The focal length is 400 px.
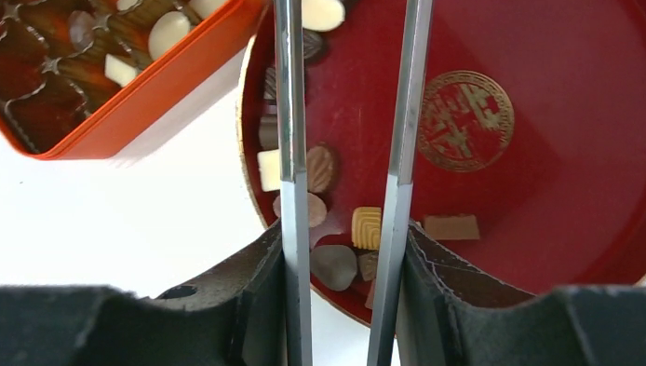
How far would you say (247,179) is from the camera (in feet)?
0.889

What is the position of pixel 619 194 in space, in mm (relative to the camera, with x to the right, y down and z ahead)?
(203, 8, 261)

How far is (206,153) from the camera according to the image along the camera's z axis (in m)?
0.302

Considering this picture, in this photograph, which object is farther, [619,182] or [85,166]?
[85,166]

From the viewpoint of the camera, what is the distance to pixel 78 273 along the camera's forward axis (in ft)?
1.062

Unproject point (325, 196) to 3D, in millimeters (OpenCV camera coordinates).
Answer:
(2, 10, 284)

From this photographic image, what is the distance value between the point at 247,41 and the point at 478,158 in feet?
0.600

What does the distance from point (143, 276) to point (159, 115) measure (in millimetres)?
123

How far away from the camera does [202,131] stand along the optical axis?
302 millimetres

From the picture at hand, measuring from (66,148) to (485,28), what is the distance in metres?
0.284

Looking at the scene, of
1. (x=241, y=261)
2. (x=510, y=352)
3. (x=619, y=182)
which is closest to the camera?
(x=510, y=352)

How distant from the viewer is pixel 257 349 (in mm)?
77

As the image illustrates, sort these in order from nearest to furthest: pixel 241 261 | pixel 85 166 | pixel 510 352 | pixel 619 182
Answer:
pixel 510 352 < pixel 241 261 < pixel 619 182 < pixel 85 166

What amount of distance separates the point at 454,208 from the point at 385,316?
0.617 feet

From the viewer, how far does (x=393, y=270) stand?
10.2 centimetres

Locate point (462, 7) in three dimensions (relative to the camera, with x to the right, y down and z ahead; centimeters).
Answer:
(9.6, -12.0, 26.6)

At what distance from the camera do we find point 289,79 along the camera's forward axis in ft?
0.304

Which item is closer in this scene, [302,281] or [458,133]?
[302,281]

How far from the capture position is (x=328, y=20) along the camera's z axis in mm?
265

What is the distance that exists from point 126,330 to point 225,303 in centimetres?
2.3

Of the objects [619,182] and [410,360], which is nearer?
[410,360]

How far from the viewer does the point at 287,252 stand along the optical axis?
0.338 feet

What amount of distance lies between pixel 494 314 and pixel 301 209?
0.062 meters
